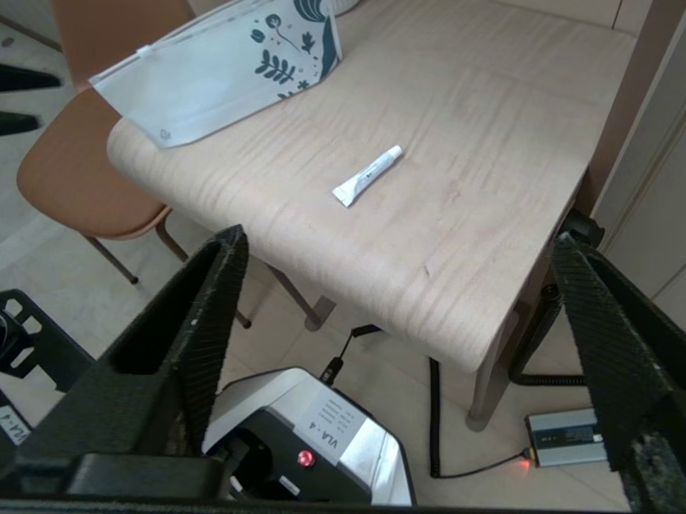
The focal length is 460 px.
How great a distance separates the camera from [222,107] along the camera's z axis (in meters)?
0.475

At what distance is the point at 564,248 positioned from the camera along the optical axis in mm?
118

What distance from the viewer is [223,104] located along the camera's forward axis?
1.550ft

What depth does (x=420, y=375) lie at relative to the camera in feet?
3.521

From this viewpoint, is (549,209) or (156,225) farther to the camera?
(156,225)

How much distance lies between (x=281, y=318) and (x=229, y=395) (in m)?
0.353

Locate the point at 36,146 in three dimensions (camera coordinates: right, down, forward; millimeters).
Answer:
(-690, -249, 1066)

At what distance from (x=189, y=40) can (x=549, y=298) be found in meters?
0.460

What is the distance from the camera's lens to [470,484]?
3.094 ft

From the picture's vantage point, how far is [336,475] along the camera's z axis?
78.1 centimetres

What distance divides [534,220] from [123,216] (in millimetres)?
787

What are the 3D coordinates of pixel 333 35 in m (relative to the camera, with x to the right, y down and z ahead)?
(-0.009, -0.230, 0.478)

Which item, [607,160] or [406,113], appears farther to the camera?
[406,113]

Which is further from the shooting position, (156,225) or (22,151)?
(22,151)

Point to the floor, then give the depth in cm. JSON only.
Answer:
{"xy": [466, 490], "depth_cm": 94.0}

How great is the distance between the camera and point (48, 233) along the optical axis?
63.44 inches

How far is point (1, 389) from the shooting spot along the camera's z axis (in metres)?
0.320

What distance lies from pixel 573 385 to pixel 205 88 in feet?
3.084
